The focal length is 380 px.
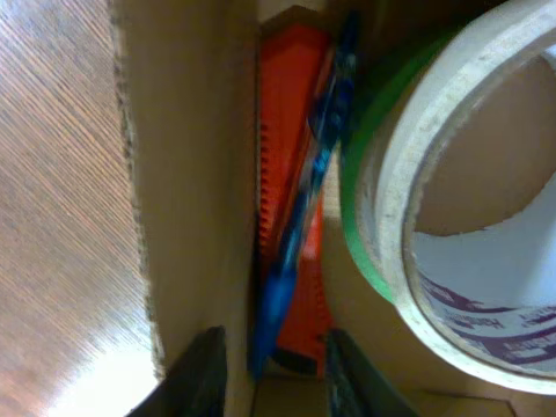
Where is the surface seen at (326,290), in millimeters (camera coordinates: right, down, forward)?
(22, 38, 174)

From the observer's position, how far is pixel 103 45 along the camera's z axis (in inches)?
5.55

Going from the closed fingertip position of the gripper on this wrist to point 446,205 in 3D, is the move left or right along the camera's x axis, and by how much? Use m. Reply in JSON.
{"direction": "right", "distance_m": 0.069}

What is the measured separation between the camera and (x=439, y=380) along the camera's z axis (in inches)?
7.53

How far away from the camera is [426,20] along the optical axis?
12.6 centimetres

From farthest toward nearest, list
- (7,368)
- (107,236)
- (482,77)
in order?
(7,368) → (107,236) → (482,77)

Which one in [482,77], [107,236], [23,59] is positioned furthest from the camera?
[107,236]

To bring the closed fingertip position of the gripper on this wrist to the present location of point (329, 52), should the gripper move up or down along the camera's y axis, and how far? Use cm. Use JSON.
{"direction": "up", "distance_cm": 8.8}

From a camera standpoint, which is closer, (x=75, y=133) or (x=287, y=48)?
(x=287, y=48)

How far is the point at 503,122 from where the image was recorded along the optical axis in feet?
0.45

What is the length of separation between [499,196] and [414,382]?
107mm

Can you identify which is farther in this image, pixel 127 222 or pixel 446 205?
pixel 127 222

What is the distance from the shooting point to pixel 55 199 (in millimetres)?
172

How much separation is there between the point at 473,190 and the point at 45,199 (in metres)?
0.19

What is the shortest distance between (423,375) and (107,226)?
17.3 centimetres

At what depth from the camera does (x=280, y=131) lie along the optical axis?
13.5 centimetres

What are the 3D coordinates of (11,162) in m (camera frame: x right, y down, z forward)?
(-0.120, -0.021, 0.167)

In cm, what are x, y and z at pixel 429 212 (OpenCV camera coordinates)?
(6.2, 0.2, 15.5)

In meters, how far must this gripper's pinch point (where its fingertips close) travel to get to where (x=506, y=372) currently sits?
0.06

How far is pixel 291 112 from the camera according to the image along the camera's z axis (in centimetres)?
13.3

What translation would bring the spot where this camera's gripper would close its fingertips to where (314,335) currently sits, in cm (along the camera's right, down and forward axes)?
(1.7, 2.4, 7.8)

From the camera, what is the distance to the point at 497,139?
0.14 m

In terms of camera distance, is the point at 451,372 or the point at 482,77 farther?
the point at 451,372

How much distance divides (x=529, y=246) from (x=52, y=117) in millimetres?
195

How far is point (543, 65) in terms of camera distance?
0.13m

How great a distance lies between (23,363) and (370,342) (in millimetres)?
204

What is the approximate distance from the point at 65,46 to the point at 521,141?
6.95 inches
